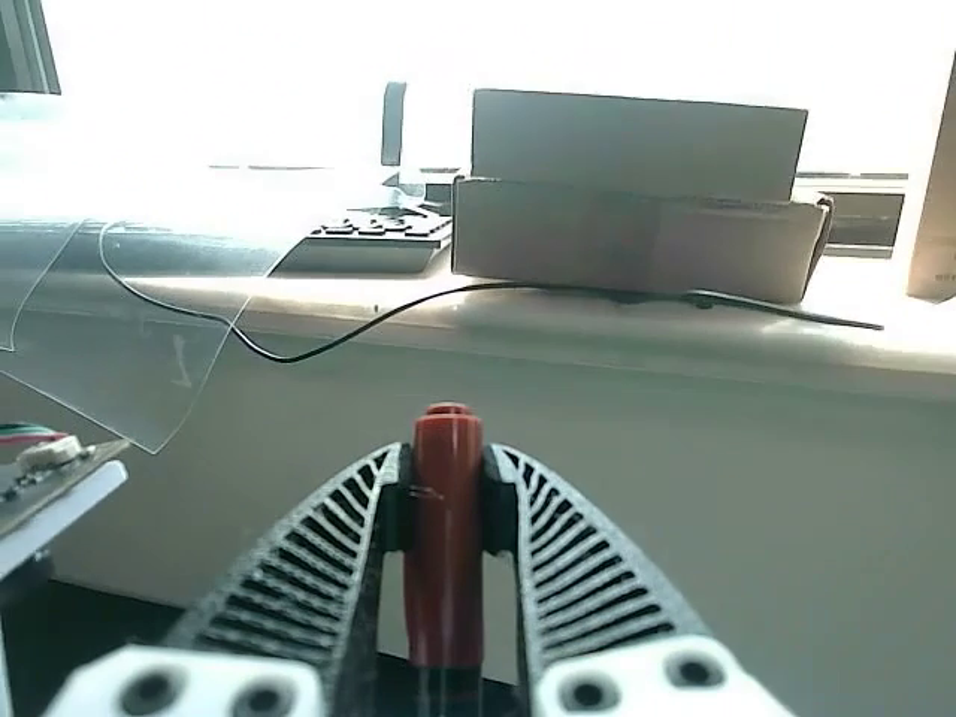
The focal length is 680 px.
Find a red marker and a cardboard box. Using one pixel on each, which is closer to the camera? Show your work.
Red marker: pixel (442, 560), depth ≈ 12.6 cm
Cardboard box: pixel (542, 232), depth ≈ 34.8 cm
Compare the depths: 12.6 < 34.8
Closer to the camera: red marker
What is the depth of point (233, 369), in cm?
39.6
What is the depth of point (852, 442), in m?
0.325
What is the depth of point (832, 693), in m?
0.380
